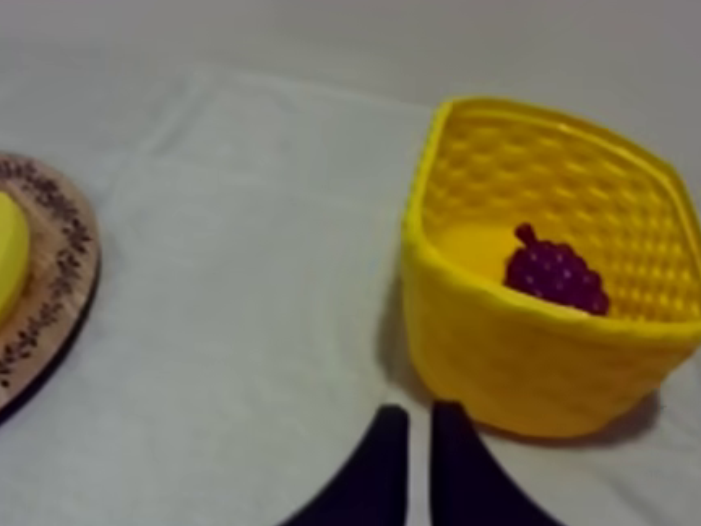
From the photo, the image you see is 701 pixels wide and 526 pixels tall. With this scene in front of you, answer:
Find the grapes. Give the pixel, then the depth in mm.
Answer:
[555, 276], 376 mm

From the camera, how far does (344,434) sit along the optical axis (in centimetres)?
32.5

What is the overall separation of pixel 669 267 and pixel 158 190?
1.204ft

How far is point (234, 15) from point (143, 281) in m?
0.353

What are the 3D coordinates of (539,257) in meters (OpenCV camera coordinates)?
(0.122, -0.004, 0.395)

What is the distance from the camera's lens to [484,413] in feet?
1.068

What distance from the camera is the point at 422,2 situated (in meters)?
0.582

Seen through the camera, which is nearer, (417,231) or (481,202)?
(417,231)

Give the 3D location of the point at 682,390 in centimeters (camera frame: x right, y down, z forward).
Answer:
(21.9, 8.5, 37.3)

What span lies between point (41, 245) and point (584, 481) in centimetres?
37.2

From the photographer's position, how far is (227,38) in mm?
632

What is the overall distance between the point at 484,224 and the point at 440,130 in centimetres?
13.0

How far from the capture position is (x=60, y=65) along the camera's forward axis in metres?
0.612

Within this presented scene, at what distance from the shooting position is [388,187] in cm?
50.6

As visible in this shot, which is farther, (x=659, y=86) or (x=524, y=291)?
(x=659, y=86)

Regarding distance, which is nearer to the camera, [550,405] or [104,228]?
[550,405]

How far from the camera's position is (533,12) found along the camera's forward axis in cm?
56.5

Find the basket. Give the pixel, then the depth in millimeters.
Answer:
[531, 362], 286 millimeters

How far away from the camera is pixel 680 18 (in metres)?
0.532
